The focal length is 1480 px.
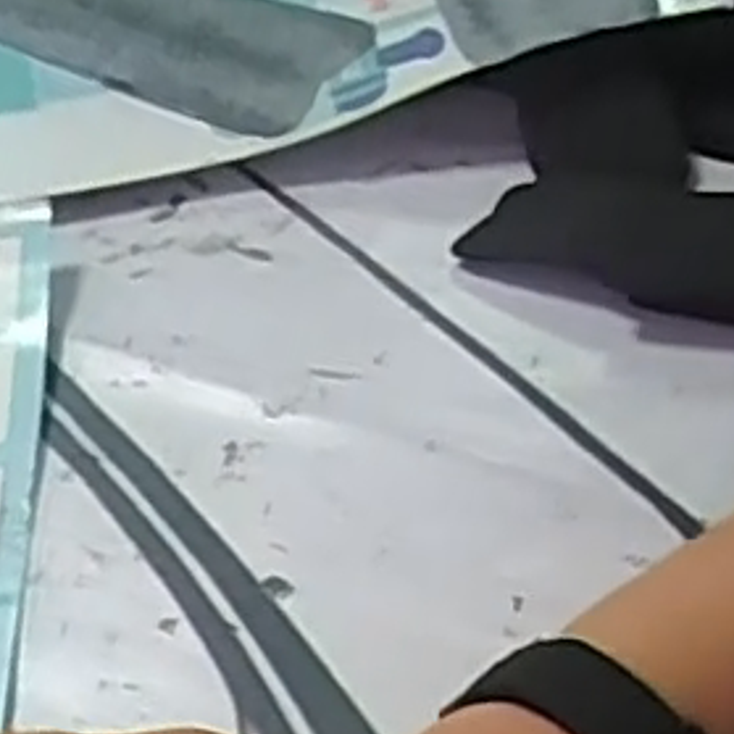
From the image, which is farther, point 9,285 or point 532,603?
point 9,285

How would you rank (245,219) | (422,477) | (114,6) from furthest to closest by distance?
(114,6)
(245,219)
(422,477)

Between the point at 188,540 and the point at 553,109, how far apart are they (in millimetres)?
315

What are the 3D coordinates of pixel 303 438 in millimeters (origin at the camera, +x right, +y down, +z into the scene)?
(-26, 29, 602)

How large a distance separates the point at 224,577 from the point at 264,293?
0.18 m

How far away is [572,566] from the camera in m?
0.53

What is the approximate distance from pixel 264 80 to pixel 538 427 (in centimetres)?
31.4

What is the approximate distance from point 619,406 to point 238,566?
0.17 meters

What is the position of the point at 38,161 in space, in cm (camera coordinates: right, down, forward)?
(-18.1, -11.3, 81.7)

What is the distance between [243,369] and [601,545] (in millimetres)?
186

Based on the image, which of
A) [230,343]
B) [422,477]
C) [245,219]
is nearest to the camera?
[422,477]

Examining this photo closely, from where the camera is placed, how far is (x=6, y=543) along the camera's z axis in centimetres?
56.3

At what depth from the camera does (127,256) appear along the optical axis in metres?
0.73

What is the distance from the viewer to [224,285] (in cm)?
69.9

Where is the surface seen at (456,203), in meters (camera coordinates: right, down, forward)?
(0.044, -0.081, 0.741)

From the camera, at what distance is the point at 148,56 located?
0.83 meters

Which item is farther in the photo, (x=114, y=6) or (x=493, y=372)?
(x=114, y=6)

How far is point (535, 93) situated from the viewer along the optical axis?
29.64 inches

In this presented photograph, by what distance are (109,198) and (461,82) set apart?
19.2 centimetres

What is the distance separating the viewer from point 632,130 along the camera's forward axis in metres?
0.74

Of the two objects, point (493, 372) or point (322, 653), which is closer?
point (322, 653)

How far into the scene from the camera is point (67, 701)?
0.50 meters

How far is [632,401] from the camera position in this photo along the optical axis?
1.979 feet
